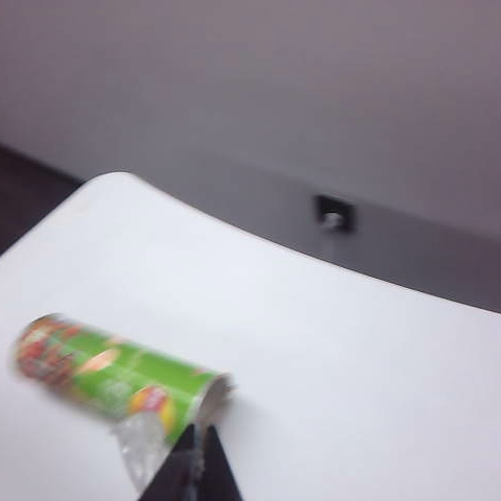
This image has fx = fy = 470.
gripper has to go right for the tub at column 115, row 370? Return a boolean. False
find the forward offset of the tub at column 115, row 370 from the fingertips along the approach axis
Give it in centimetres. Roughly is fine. 24 centimetres
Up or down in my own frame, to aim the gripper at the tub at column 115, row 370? Down
